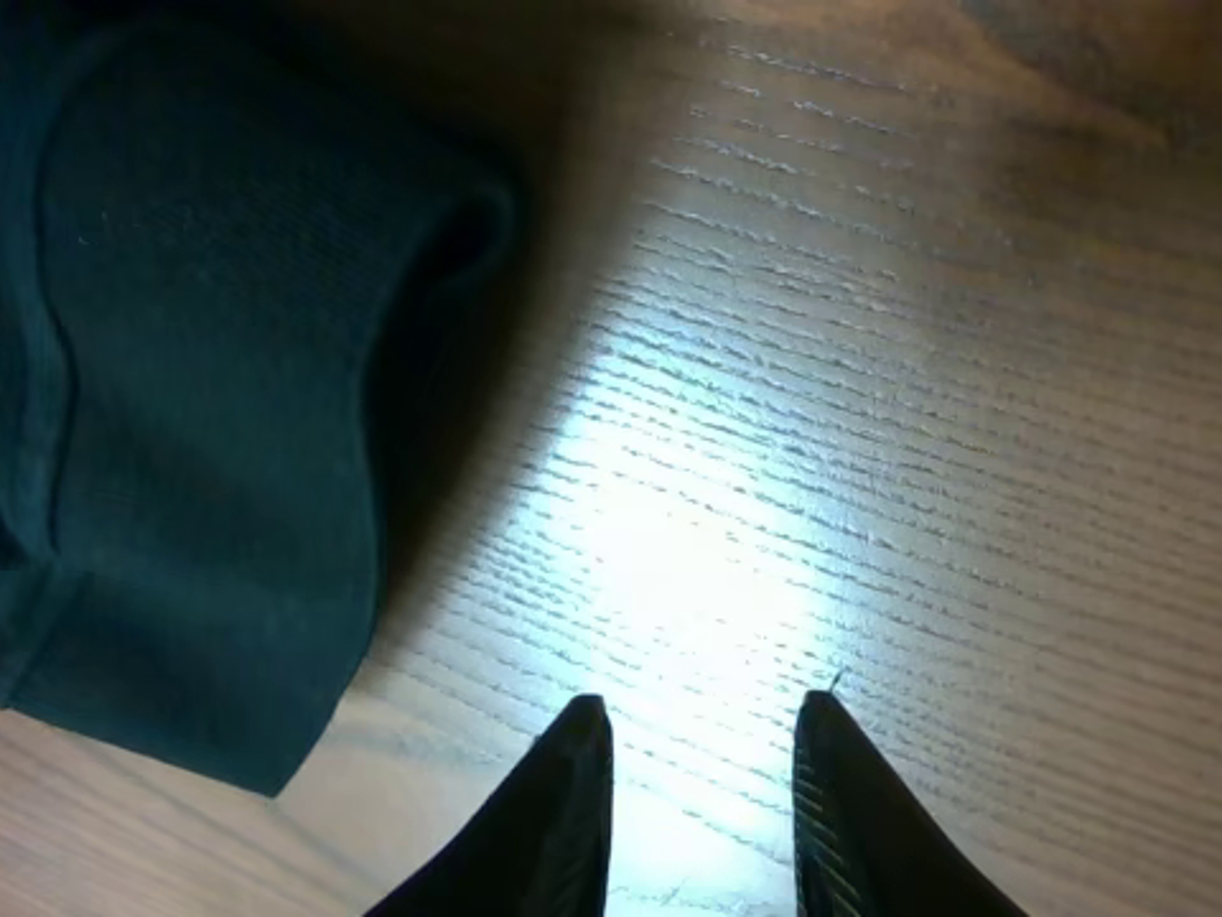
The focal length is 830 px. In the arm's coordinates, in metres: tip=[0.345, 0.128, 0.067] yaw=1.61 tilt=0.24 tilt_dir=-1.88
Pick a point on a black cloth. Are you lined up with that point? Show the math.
Black cloth: pixel (189, 215)
Spot straight below the gripper: (794, 498)
Error right in the image ~ -0.109 m
Error up in the image ~ 0.055 m
Image right, in the arm's axes = (cos(yaw), sin(yaw)) = (cos(1.61), sin(1.61)) = (-0.039, 0.999)
Image up, in the arm's axes = (-sin(yaw), cos(yaw)) = (-0.999, -0.039)
Move = error right * image right + error up * image up = -0.109 * (-0.039, 0.999) + 0.055 * (-0.999, -0.039) = (-0.051, -0.111) m
New position = tip + move = (0.345, 0.128) + (-0.051, -0.111) = (0.294, 0.017) m
Distance to move = sqrt((-0.051)**2 + (-0.111)**2) = 0.122 m
Lined up (within 0.02 m)? 0.122 >= 0.02, so no
